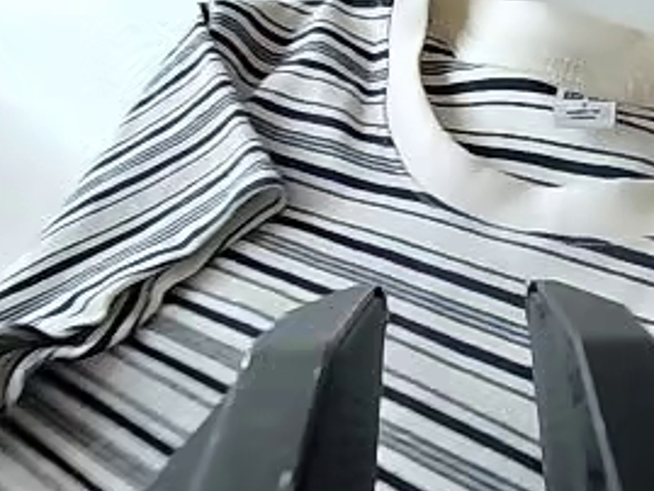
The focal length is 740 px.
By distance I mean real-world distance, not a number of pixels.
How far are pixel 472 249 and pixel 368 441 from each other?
0.394 ft

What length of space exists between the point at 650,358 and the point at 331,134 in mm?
183

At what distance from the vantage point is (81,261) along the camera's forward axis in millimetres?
248

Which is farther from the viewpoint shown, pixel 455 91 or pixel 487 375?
pixel 455 91

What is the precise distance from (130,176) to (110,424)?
9.0 centimetres

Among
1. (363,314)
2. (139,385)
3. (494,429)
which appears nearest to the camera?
(363,314)

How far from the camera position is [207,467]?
6.5 cm

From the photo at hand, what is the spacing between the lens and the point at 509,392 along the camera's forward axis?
162 mm

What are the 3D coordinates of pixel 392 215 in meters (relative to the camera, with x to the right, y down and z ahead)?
(0.019, -0.009, 0.214)

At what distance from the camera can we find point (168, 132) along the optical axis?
0.27 meters

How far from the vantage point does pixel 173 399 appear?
0.684ft

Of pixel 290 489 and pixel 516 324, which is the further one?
pixel 516 324

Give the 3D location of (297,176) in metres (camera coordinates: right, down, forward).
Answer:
(-0.009, -0.022, 0.238)

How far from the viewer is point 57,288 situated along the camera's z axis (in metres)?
0.24

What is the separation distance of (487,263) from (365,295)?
0.11 meters

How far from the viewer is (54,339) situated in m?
0.22

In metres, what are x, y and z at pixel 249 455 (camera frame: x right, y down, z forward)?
(-0.006, 0.018, 0.064)

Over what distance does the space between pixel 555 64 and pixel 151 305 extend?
13.7 centimetres

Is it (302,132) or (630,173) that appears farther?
(302,132)

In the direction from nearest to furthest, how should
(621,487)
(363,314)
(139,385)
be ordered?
(621,487) < (363,314) < (139,385)

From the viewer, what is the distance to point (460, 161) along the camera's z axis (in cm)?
20.8

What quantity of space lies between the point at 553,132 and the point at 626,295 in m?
0.06

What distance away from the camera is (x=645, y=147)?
18.6 centimetres
